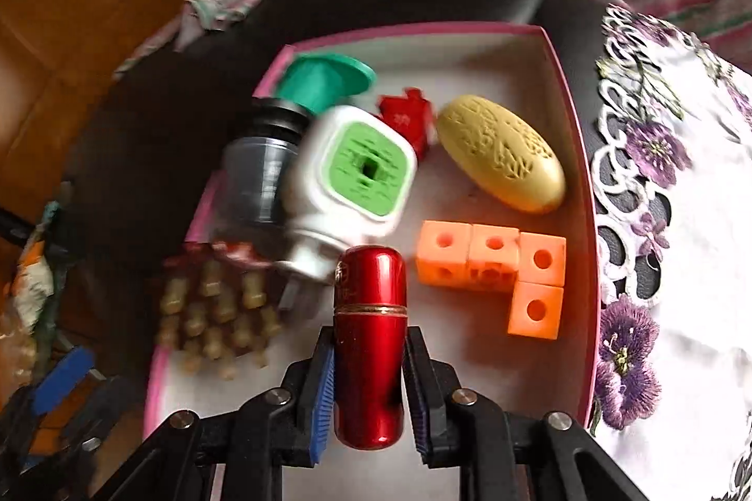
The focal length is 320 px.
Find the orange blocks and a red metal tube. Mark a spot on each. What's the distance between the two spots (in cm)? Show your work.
Orange blocks: pixel (491, 271), depth ≈ 11.6 cm
Red metal tube: pixel (369, 344), depth ≈ 10.1 cm
Offset across the image ≈ 5.2 cm
Depth offset = 11.6 − 10.1 = 1.5 cm
Straight-line distance = √(offset across the image² + depth offset²) = √(5.2² + 1.5²) = 5.4 cm
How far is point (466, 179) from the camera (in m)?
0.153
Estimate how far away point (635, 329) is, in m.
0.106
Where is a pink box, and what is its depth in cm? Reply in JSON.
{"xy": [583, 177], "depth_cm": 11.0}
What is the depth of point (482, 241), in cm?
11.9
